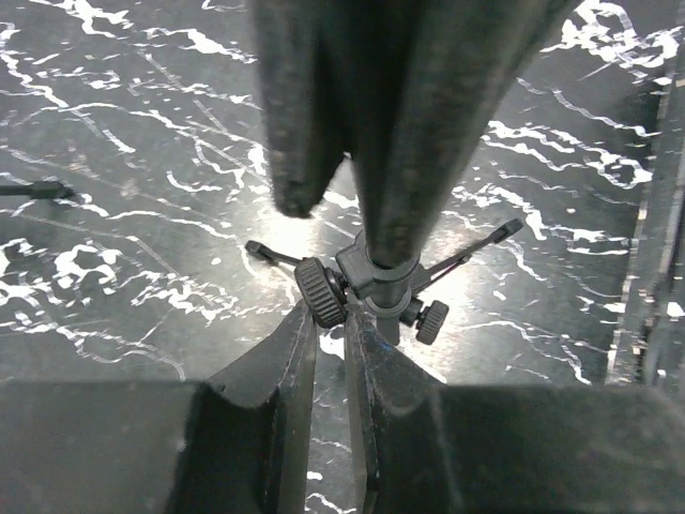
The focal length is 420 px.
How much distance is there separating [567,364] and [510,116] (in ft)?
0.621

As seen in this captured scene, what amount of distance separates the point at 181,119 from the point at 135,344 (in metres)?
0.165

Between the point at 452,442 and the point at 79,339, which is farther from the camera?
the point at 79,339

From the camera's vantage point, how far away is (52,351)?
27.9 centimetres

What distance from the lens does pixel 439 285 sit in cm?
29.8

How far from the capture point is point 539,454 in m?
0.031

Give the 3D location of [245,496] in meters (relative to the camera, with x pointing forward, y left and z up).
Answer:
(0.050, 0.011, -0.028)

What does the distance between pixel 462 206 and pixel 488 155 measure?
0.149 ft

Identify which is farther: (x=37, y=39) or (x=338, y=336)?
(x=37, y=39)

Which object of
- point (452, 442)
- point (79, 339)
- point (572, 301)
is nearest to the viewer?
point (452, 442)

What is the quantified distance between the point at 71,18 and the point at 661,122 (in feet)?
1.533

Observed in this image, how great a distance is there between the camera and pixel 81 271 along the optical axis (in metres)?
0.288

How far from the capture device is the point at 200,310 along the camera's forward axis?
11.34 inches

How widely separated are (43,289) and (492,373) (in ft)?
1.038

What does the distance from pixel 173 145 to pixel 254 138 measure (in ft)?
0.193

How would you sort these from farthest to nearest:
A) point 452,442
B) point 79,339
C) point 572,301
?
1. point 572,301
2. point 79,339
3. point 452,442

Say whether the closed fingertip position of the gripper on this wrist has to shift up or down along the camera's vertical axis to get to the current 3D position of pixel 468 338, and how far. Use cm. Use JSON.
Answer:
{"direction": "down", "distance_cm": 3.7}

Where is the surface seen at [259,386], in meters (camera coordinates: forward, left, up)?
(0.075, 0.013, -0.023)

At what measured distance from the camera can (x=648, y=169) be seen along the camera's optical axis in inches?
12.62

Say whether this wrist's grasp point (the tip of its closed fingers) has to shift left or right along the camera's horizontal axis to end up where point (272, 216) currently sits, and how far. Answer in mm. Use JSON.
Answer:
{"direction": "left", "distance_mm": 43}

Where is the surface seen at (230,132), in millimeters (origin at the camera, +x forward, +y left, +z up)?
(309, 77, 95)

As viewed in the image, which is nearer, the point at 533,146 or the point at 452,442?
the point at 452,442

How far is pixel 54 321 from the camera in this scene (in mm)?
282

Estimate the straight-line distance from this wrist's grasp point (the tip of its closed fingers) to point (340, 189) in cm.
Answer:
17.2

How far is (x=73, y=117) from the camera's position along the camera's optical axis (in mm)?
305

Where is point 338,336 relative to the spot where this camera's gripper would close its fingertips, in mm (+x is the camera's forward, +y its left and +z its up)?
(140, -5, -34)

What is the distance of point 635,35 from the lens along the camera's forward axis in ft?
1.110
